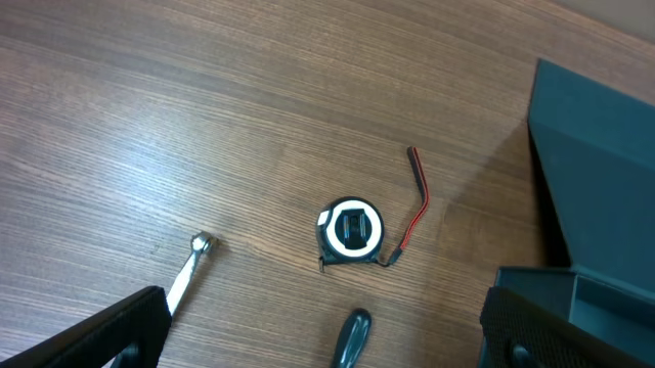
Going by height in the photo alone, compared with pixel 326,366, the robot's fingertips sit higher.
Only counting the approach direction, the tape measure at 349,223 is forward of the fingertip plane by 15.1 cm.
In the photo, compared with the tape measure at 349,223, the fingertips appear lower.
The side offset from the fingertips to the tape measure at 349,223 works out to 1.7 cm right.
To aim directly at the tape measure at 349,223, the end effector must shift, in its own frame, down.
